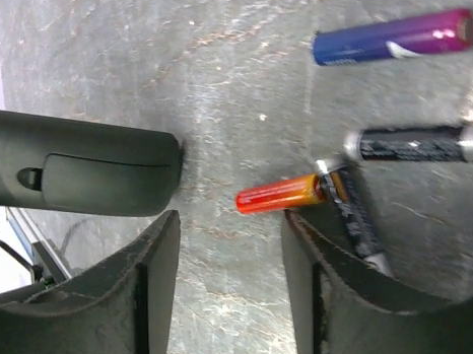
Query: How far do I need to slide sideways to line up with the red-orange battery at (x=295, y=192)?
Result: Maybe 0.024 metres right.
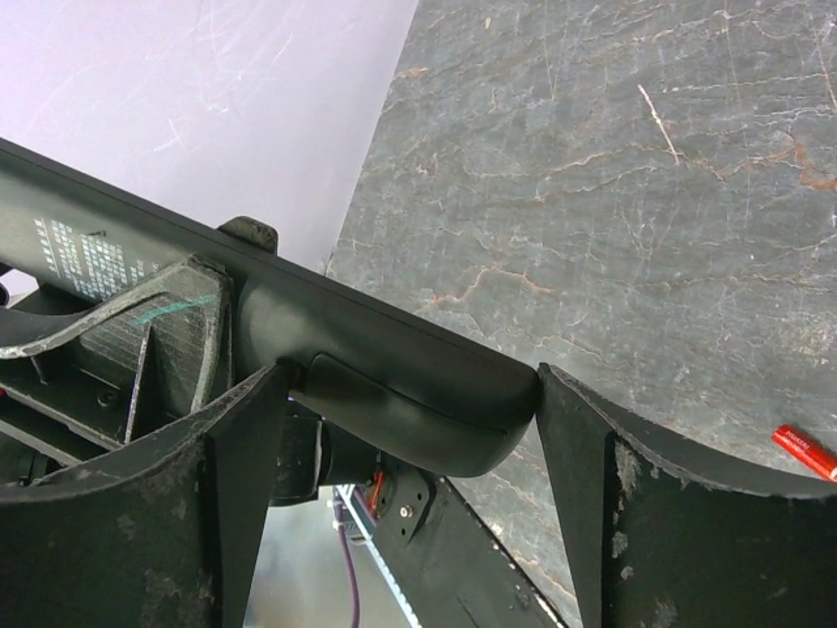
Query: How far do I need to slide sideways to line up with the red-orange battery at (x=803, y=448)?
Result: Maybe 0.182 metres right.
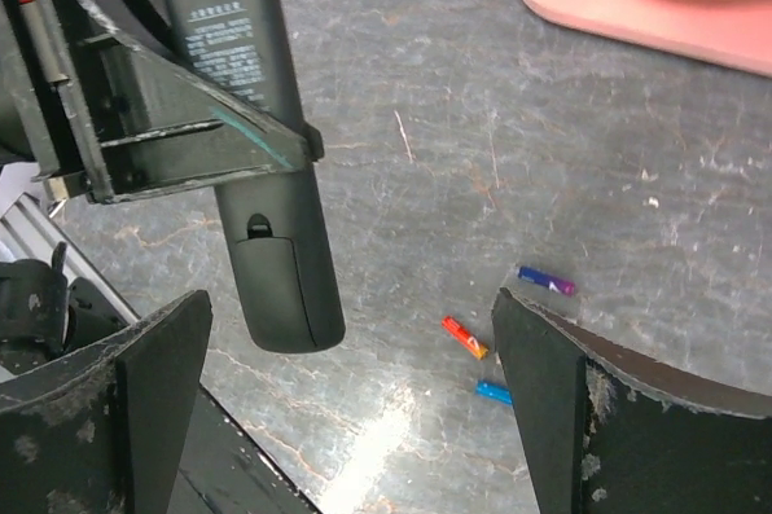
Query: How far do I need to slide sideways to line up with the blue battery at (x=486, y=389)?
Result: Maybe 0.100 metres right.
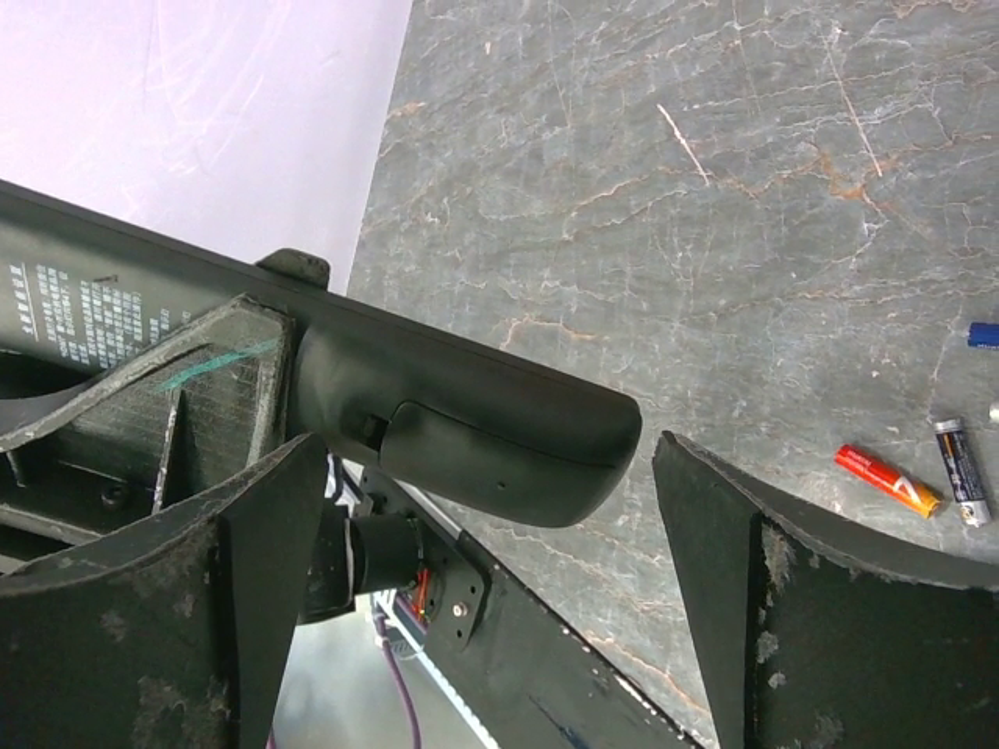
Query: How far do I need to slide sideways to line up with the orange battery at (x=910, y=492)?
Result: Maybe 0.178 metres right.
